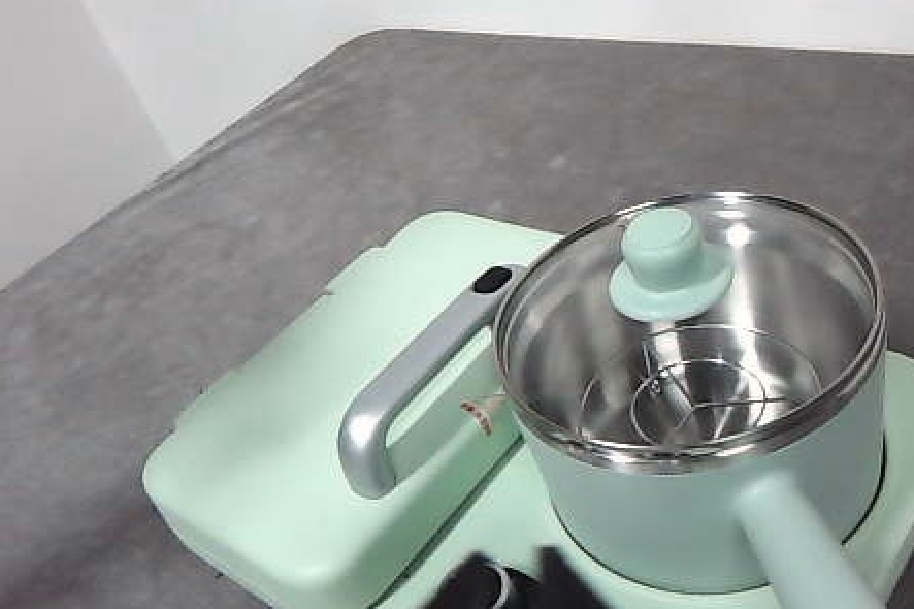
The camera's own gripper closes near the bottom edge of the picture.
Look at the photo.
Robot self-check: advance 0.3 m in gripper direction; still short of the steamer at column 690, row 455? Answer yes or no. No.
Are you pointing at the steamer at column 690, row 455 closely enough that the miss is under 0.05 m? Answer yes or no. No.
